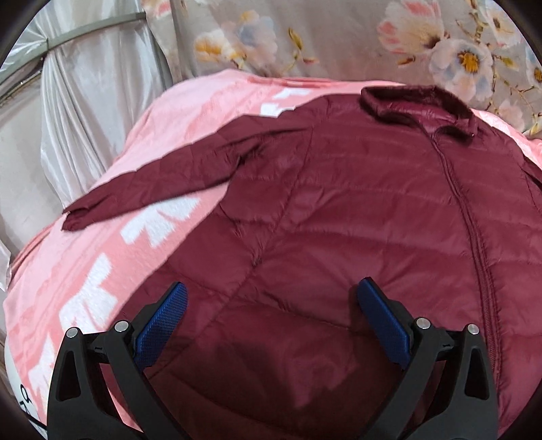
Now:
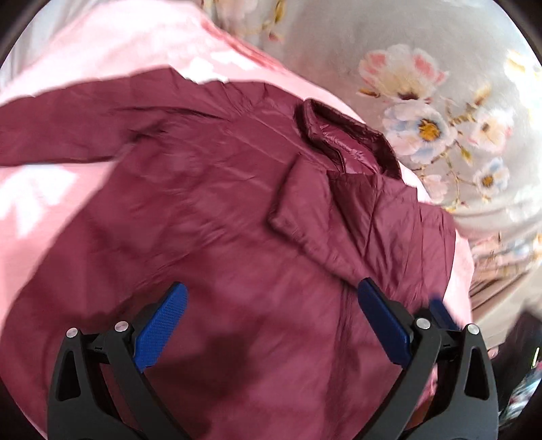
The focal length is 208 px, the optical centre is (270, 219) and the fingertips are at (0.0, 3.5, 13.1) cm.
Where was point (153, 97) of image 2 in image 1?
[243, 133]
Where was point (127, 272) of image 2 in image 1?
[260, 238]
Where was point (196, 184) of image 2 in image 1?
[302, 170]
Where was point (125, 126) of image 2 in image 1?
[231, 155]
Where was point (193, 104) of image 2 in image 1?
[278, 127]
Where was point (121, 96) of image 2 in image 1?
[216, 142]
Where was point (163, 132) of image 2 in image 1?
[262, 150]
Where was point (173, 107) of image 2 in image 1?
[263, 132]
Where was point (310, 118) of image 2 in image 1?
[373, 102]
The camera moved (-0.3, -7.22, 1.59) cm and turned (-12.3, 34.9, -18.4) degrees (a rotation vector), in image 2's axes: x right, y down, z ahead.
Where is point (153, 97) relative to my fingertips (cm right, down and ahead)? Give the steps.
Same point in image 1: (243, 133)
Lens distortion: too large to triangulate
Depth ~ 18.0 cm
Right of the camera ~ -13.5 cm
Down from the camera ~ -14.0 cm
Offset = (right, down, depth) - fingertips = (-13.5, -14.0, 18.0) - (0.0, 3.5, 13.1) = (-13.5, -17.5, 4.9) cm
Between the fingers? no
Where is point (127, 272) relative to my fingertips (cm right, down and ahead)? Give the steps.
Same point in image 1: (260, 238)
Lens distortion: too large to triangulate
Depth ~ 11.1 cm
Right of the camera ~ -9.5 cm
Down from the camera ~ 3.5 cm
Offset = (right, down, depth) - fingertips = (-9.5, 3.5, 11.1) - (0.0, 3.5, 13.1) = (-9.5, 0.0, -2.0) cm
Between the fingers? no
